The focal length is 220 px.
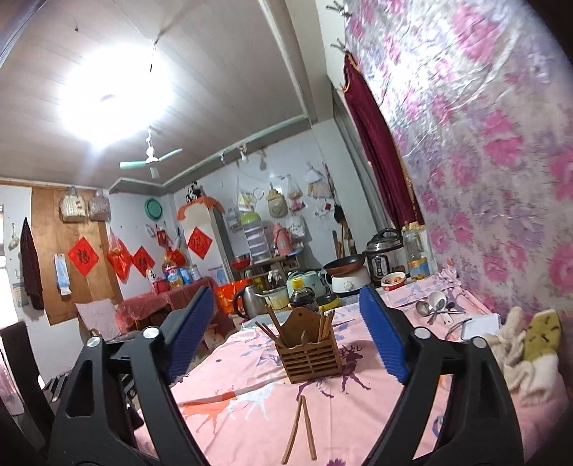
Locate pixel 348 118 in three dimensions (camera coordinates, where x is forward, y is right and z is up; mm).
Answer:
(1956, 617, 1113)

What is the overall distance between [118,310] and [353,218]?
2900mm

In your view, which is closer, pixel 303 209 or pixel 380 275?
pixel 380 275

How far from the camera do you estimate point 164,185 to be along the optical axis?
2946 mm

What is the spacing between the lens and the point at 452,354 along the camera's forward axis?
0.201 ft

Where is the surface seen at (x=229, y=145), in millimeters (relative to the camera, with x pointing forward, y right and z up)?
(2626, -743, 1070)

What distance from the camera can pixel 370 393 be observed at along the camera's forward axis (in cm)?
35.0

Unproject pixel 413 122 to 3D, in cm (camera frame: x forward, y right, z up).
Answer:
(58.5, 42.1, 35.7)

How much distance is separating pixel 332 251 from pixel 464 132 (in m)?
2.493

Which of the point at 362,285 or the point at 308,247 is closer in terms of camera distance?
the point at 362,285

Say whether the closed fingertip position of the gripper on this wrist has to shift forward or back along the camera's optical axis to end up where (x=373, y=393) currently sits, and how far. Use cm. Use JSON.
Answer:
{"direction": "forward", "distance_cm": 21.7}

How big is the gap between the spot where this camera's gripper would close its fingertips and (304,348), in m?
0.446

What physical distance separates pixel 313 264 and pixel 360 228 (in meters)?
0.768

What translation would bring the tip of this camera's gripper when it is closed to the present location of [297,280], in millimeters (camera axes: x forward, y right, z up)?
(463, 28, -104)

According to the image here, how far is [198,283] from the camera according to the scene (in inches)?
87.44

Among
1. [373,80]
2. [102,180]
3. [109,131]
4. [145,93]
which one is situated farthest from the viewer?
[102,180]

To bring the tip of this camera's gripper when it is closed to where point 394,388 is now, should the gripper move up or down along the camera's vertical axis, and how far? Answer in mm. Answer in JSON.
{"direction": "down", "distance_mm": 299}

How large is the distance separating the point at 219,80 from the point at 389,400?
6.709ft

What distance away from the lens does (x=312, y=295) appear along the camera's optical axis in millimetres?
583

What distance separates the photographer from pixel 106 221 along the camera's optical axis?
2.120 meters

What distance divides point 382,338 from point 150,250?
337.9 centimetres

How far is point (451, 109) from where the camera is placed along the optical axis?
1.172 ft

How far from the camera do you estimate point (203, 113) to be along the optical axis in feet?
5.867

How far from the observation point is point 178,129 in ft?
6.140

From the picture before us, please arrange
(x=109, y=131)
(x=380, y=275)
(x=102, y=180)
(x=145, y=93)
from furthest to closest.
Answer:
(x=102, y=180)
(x=109, y=131)
(x=145, y=93)
(x=380, y=275)

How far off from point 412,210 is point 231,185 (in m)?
2.689

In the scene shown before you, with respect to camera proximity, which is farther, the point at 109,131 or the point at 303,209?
the point at 303,209
